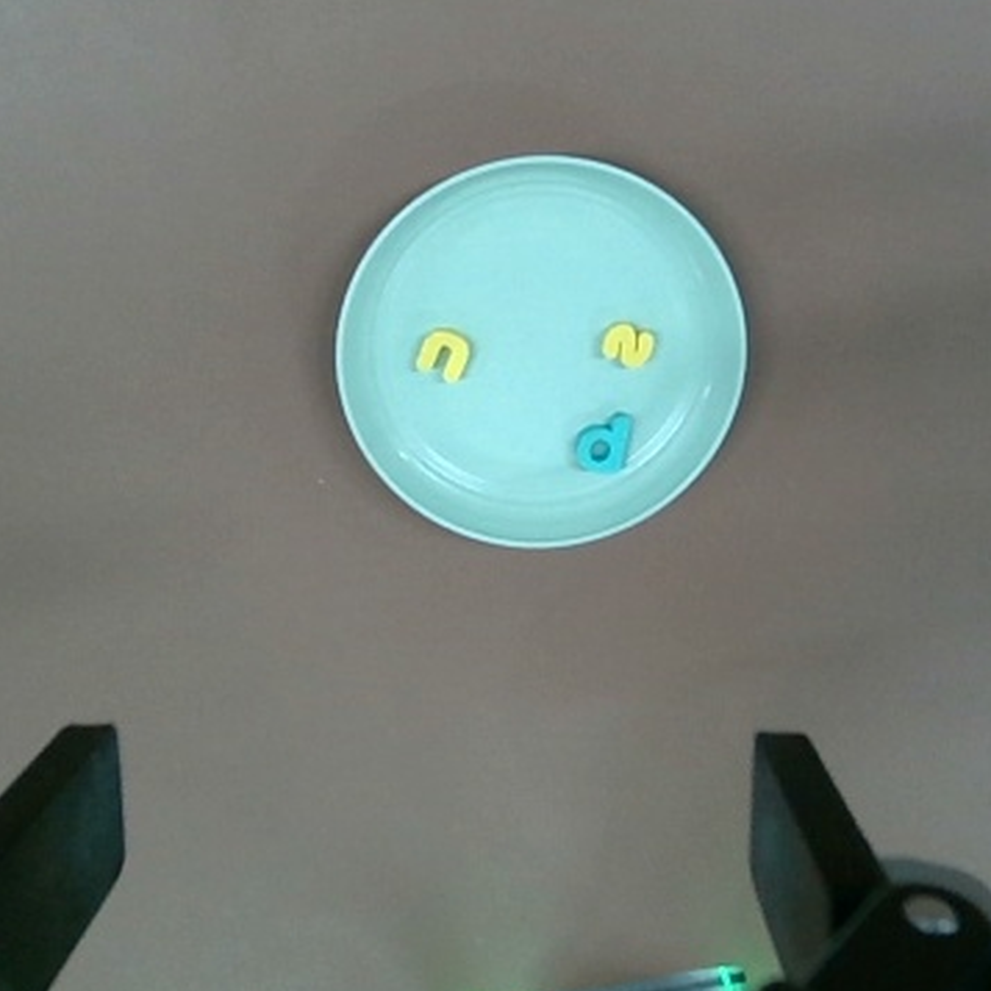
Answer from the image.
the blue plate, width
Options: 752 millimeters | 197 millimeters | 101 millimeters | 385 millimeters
197 millimeters
